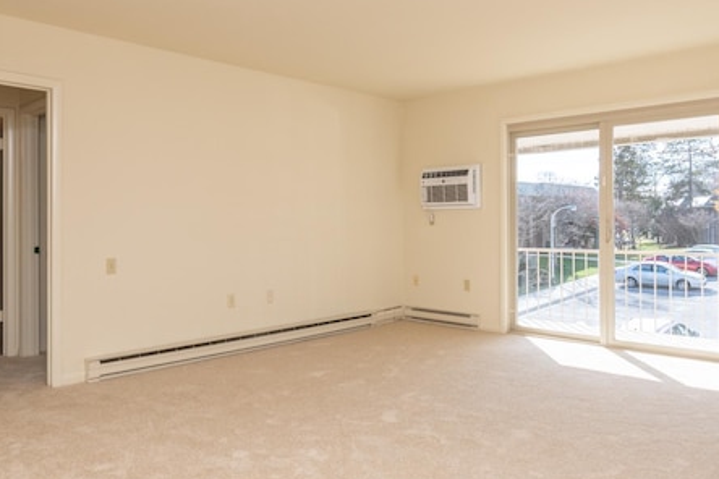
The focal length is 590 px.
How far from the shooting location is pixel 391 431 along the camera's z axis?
302cm

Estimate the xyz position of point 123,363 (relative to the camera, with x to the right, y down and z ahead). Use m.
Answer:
(-1.62, 0.85, 4.02)

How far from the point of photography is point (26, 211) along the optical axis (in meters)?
4.66

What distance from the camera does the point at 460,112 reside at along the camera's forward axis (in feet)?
19.0

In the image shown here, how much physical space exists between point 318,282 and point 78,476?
10.5 feet

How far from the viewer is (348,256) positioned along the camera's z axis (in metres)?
5.79

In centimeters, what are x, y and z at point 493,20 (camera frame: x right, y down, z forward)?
(83, -137, 371)

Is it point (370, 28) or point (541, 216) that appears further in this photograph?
point (541, 216)

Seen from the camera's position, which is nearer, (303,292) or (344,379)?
(344,379)

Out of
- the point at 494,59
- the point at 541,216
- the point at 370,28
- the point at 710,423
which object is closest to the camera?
the point at 710,423

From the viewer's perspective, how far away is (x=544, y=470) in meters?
2.59

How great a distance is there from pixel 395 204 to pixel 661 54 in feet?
9.11

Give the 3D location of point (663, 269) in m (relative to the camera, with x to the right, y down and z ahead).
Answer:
(2.43, 0.24, 4.90)

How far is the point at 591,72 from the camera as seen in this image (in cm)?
497

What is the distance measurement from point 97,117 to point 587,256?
4.10 m

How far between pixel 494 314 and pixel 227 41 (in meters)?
3.41

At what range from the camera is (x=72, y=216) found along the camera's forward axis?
380cm

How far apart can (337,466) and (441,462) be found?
0.46 metres

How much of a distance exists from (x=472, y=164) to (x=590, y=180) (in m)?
1.07

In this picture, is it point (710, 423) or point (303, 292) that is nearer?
point (710, 423)

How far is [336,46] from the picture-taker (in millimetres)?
4212

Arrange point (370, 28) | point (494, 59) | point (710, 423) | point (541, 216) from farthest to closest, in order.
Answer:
point (541, 216)
point (494, 59)
point (370, 28)
point (710, 423)

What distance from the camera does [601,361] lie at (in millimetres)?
4543
